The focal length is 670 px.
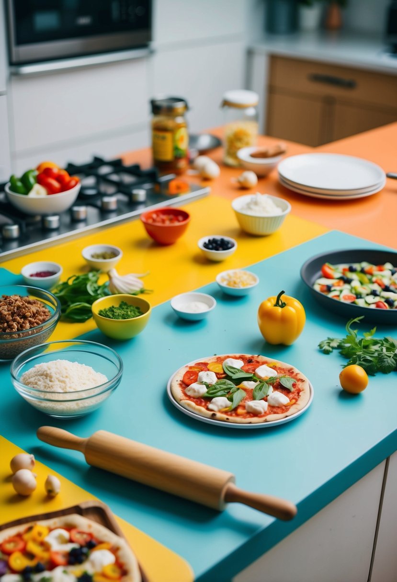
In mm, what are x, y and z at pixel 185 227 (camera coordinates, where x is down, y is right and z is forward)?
(-173, -37, 1831)

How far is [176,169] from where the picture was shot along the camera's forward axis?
2297 mm

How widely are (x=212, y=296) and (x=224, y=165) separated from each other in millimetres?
954

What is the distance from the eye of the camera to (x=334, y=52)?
396 cm

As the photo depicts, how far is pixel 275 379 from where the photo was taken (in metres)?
1.24

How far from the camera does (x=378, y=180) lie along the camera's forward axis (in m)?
2.16

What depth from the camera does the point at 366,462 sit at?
1.12 m

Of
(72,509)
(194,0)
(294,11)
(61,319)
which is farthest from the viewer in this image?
(294,11)

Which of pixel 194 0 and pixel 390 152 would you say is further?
pixel 194 0

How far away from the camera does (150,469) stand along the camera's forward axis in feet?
3.32

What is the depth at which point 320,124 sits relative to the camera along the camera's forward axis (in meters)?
4.16

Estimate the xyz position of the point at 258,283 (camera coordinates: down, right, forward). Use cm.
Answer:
(-2, 15, 166)

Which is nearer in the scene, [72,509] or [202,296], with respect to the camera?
[72,509]

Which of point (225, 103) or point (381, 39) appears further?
point (381, 39)

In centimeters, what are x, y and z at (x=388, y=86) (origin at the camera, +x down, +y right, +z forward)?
(-114, 106, 374)

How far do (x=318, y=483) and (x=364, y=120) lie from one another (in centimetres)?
326

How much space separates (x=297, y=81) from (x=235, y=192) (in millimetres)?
2243

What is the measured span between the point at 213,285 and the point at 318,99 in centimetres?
281

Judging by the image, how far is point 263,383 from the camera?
1.21m

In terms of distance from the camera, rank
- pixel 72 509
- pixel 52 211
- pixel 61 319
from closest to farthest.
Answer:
pixel 72 509
pixel 61 319
pixel 52 211

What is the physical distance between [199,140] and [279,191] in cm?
51

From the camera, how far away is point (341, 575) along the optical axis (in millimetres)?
1240

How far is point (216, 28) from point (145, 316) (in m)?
3.18
